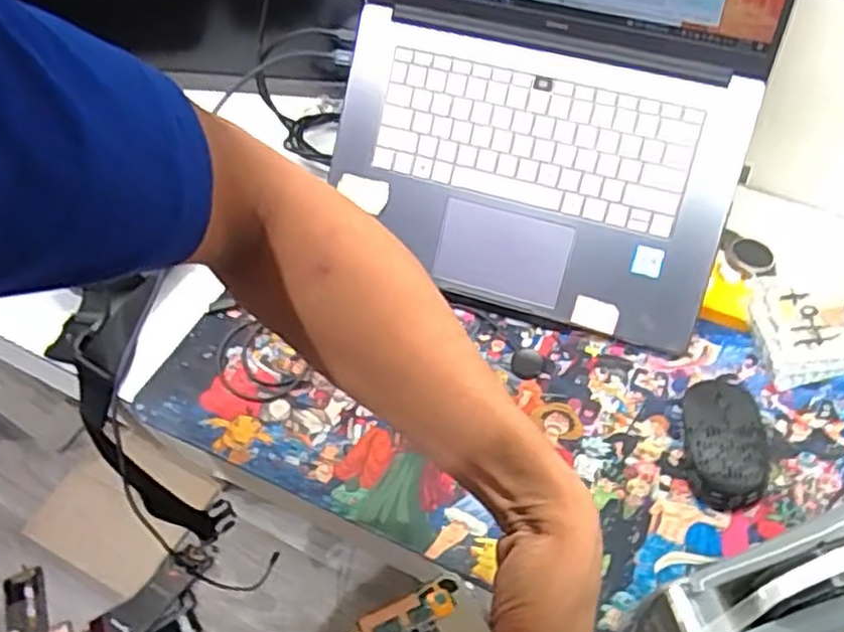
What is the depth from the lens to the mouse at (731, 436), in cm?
57.4
